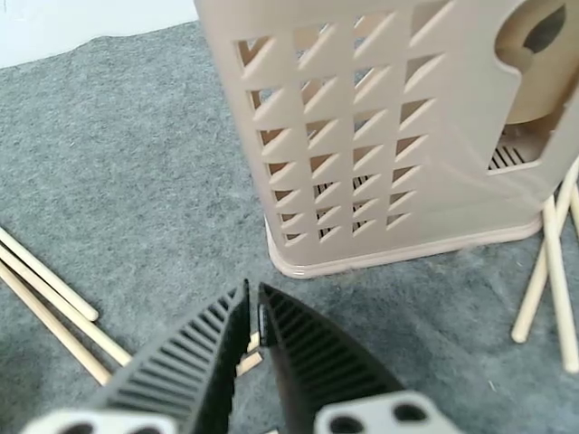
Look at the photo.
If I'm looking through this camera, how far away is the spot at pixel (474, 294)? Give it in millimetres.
approximately 179 millimetres
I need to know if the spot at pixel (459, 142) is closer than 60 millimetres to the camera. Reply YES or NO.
NO
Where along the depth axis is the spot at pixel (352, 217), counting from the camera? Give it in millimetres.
approximately 172 millimetres
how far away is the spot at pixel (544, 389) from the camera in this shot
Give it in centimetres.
approximately 15.8 centimetres
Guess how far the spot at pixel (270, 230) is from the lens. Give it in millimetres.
approximately 181 millimetres
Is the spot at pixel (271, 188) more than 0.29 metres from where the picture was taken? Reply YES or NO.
NO
